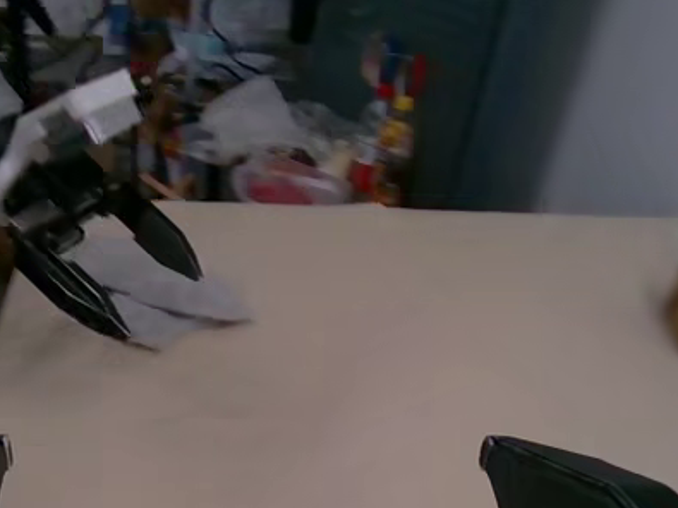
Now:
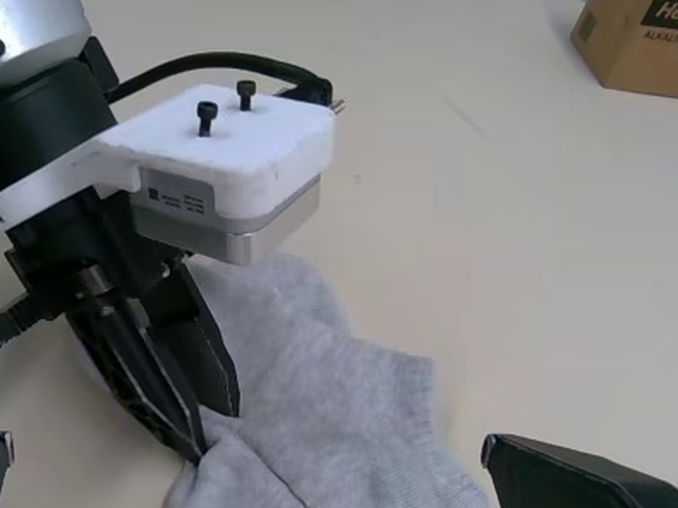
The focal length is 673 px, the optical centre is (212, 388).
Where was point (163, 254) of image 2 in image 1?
moved
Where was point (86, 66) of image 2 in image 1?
moved
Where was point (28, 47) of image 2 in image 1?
moved
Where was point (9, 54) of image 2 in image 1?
moved
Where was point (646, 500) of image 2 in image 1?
on the gripper
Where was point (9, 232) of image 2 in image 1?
moved
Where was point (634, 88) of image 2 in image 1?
out of view
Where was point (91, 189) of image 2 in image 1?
moved
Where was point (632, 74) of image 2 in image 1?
out of view
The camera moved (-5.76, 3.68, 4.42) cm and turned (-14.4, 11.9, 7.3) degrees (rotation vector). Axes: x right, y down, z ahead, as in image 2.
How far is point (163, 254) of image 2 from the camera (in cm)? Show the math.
Same point in image 1: it moved, so can't triangulate
Estimated depth ≈ 22.0 cm
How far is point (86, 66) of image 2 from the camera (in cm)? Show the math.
Same point in image 1: it moved, so can't triangulate
Estimated depth ≈ 21.4 cm
